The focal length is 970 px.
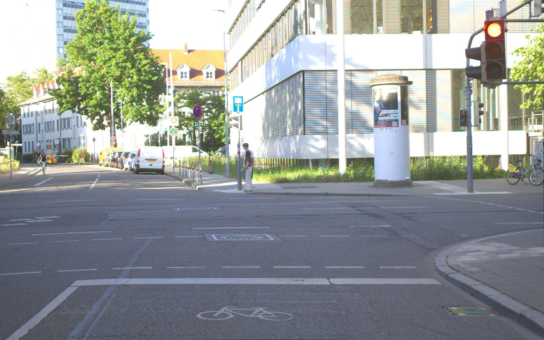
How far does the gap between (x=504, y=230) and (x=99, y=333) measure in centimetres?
1149

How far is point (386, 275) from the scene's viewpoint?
12.2 meters

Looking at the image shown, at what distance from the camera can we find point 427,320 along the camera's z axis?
29.6 feet

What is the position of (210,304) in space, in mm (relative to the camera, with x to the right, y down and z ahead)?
(-594, 1375, 9731)

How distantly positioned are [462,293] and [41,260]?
6400 mm

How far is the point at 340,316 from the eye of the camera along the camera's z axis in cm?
926

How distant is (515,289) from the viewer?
10.5 m

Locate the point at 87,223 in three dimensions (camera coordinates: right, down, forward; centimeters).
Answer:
(-383, 118, 2041)

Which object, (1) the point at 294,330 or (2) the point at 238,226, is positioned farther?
(2) the point at 238,226

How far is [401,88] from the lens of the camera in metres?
36.0

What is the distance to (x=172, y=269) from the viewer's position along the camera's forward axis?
1252cm

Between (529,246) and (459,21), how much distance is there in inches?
1352

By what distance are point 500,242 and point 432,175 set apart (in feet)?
80.8

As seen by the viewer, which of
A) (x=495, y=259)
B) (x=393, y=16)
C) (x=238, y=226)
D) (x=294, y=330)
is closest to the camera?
(x=294, y=330)

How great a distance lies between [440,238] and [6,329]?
31.8 ft

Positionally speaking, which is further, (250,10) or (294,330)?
(250,10)

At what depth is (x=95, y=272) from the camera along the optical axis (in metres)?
12.6

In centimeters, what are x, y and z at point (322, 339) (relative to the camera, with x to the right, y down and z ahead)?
(44, 144, 815)

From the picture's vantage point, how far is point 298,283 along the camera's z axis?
11.6 meters

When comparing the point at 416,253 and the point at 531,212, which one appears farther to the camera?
the point at 531,212

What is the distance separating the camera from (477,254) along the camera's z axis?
46.8 ft

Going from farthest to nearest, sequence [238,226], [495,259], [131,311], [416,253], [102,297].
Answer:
[238,226]
[416,253]
[495,259]
[102,297]
[131,311]

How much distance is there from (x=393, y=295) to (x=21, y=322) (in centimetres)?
400
